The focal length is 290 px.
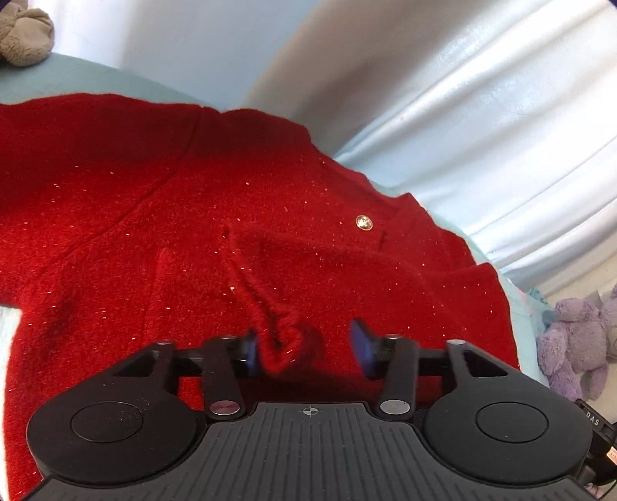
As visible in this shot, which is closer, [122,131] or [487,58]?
[122,131]

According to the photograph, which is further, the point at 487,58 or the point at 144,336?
the point at 487,58

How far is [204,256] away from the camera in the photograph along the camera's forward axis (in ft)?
0.53

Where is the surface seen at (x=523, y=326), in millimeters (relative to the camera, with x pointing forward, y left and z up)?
(429, -405, -133)

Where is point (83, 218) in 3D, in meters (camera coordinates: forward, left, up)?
(0.126, 0.125, 0.021)

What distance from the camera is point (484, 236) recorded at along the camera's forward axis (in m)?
0.49

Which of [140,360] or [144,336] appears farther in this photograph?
[144,336]

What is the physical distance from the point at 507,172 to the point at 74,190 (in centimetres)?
51.6

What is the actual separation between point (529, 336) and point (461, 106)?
0.44 metres

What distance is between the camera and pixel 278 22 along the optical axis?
8.30 inches

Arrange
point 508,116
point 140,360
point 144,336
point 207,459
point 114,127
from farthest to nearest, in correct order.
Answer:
1. point 508,116
2. point 114,127
3. point 144,336
4. point 140,360
5. point 207,459

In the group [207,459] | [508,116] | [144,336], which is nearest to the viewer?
[207,459]

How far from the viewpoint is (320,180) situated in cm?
26.7

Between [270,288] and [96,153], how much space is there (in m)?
0.15

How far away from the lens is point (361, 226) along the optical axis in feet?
0.85

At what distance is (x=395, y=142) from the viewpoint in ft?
1.10

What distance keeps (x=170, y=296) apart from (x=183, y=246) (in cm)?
3.2

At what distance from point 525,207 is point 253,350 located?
0.53m

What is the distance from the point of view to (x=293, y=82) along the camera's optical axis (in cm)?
26.8

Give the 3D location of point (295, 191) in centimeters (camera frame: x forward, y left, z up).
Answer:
(24.1, 1.1, 5.4)

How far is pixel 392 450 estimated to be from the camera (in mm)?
47

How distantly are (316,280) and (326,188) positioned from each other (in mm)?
119

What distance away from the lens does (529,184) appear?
14.64 inches
